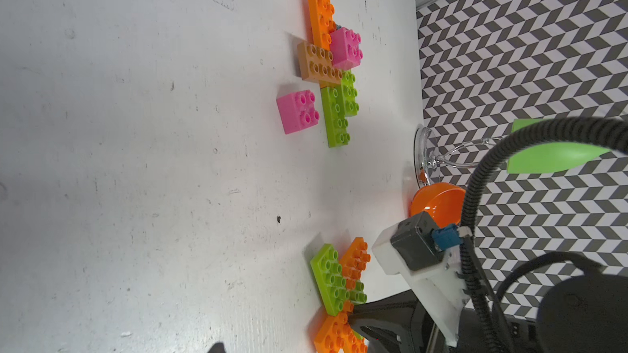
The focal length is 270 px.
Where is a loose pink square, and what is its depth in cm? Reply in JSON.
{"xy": [298, 111], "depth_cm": 24.9}
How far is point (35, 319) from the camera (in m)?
0.12
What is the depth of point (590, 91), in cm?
54.7
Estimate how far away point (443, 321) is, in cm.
20.5
